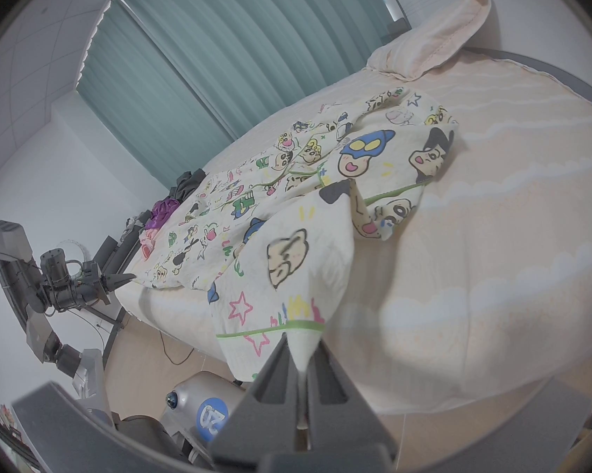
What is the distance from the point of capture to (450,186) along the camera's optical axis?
110mm

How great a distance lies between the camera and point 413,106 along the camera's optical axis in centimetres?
17.8

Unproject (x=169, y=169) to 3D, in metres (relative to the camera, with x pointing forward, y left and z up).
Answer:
(2.078, 1.721, 0.913)

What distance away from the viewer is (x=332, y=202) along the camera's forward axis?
9.6cm

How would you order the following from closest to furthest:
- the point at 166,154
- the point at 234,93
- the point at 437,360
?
the point at 437,360 < the point at 234,93 < the point at 166,154

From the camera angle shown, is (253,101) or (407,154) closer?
(407,154)

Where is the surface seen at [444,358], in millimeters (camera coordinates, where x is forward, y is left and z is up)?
(63, -75, -61)

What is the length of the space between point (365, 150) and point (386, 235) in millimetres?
76

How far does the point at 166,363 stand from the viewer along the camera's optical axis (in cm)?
79.0

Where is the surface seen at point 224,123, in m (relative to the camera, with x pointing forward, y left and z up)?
(1.575, 0.716, 1.142)

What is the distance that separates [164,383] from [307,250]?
4.167ft

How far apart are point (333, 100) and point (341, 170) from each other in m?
0.53

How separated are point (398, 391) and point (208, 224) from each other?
1.118 ft

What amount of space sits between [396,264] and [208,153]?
2.27m

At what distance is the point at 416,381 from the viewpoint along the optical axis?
68mm

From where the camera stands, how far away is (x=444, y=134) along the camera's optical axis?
0.11 meters

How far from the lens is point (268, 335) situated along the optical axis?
4.56 inches

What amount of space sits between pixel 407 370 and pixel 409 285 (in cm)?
4.6

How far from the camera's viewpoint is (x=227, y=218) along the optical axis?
0.29 meters

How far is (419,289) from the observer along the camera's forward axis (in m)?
0.09

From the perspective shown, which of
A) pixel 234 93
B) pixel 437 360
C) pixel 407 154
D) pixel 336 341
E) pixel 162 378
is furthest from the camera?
pixel 234 93

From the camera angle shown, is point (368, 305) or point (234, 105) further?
point (234, 105)
